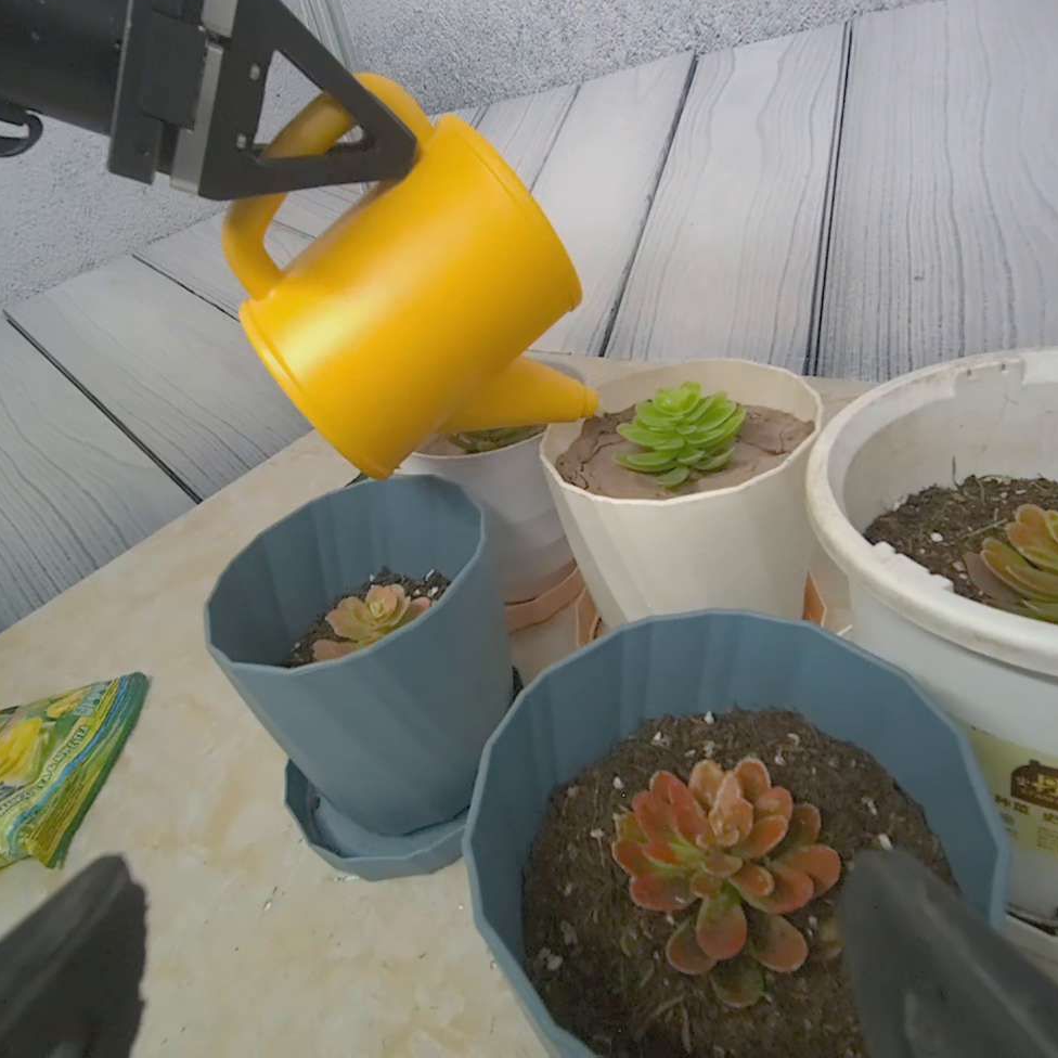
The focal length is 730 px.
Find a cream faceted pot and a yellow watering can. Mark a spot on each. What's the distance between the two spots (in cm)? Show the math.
Cream faceted pot: at (693, 547), depth ~ 30.9 cm
Yellow watering can: at (423, 297), depth ~ 27.6 cm
Gap across the image ~ 14.4 cm
Depth gap = 30.9 - 27.6 = 3.3 cm
Distance = sqrt(gap across the image**2 + depth gap**2) = sqrt(14.4**2 + 3.3**2) = 14.8 cm
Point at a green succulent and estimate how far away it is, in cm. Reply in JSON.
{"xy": [679, 433], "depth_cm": 33.7}
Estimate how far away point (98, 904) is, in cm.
8.2
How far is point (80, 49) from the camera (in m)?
0.213
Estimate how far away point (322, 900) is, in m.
0.338
